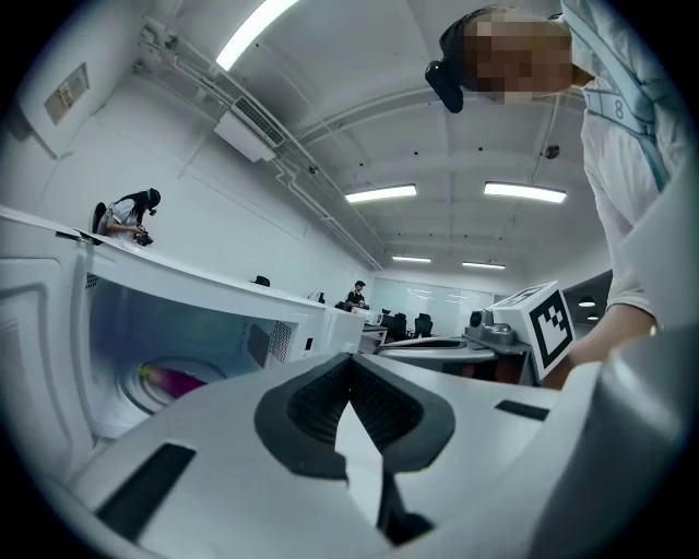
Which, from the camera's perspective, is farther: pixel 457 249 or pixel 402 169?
pixel 457 249

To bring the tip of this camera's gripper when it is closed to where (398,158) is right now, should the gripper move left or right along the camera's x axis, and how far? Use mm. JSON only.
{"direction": "right", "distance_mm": 832}

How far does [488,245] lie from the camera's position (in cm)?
379.1

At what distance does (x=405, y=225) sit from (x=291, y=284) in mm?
3461

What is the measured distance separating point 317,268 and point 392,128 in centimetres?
312.7

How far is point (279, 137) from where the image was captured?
1728 mm

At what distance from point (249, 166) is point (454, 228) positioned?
484.9cm

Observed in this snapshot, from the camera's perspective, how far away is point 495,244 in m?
3.662

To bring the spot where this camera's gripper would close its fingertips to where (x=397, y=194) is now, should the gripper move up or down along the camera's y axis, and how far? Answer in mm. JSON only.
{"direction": "up", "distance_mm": 1266}

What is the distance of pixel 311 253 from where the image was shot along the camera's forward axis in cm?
368.1

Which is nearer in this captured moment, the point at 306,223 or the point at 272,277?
the point at 272,277

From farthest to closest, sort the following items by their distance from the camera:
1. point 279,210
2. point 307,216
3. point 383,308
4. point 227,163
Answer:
1. point 383,308
2. point 307,216
3. point 279,210
4. point 227,163

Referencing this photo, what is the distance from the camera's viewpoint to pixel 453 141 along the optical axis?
176.6cm

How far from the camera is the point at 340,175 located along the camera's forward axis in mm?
3117

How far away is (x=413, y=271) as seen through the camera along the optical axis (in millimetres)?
5434

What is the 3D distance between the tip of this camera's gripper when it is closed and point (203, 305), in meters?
0.179

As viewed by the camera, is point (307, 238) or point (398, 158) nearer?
point (398, 158)

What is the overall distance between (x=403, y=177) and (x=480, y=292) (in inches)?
162.63

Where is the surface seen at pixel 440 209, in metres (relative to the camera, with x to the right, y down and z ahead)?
(2.099, -1.526, 3.343)

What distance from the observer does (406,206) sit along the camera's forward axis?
3.647 m

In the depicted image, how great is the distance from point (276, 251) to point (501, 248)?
224.39 inches

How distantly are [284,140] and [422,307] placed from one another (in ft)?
17.789

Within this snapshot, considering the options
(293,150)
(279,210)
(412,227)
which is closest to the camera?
(293,150)

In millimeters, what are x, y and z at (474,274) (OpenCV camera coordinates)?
(3975, -24, 4483)

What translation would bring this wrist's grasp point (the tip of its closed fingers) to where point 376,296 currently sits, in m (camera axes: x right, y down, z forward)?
(0.958, 0.700, 5.674)

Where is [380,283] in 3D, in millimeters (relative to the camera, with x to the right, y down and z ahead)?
(1132, 287, 5844)

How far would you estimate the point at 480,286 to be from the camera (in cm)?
432.8
